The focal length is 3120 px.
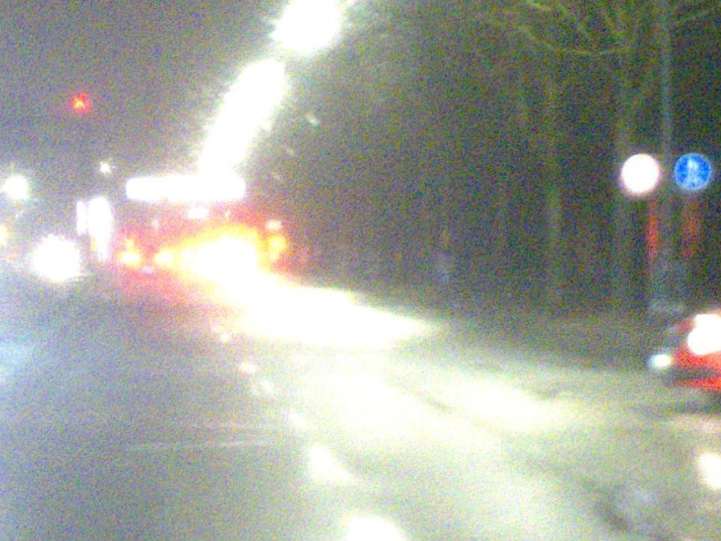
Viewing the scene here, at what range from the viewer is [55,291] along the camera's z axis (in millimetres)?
42212

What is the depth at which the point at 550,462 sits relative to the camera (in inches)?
872

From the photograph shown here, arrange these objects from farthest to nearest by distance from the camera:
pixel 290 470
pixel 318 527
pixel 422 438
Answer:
pixel 422 438 → pixel 290 470 → pixel 318 527

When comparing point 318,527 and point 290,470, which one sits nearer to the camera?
point 318,527

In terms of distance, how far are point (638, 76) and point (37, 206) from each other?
18886 mm

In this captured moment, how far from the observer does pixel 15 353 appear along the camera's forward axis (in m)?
42.1

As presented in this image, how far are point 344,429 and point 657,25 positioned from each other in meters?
28.9

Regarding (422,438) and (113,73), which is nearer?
(422,438)

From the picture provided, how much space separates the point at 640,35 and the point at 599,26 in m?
4.76

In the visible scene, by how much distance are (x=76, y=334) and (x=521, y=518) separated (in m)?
24.5

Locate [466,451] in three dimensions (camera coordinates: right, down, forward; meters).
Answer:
(0.78, 1.32, 22.96)

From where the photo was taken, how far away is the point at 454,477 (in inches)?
818

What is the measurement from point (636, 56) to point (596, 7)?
428 centimetres

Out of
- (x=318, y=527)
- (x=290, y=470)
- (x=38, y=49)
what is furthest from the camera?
(x=38, y=49)

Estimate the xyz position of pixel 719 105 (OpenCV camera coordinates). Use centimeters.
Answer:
(605, -277, 5305)

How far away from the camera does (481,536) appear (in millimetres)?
16822

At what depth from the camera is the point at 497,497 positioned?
18.9 meters

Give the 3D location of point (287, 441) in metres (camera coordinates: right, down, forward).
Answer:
(-0.55, 1.29, 23.71)

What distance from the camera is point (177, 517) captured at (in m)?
17.8

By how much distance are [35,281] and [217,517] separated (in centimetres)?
2450

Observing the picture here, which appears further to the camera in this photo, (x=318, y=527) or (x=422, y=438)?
(x=422, y=438)

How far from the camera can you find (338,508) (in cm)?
1842

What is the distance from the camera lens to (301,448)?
23.4 meters
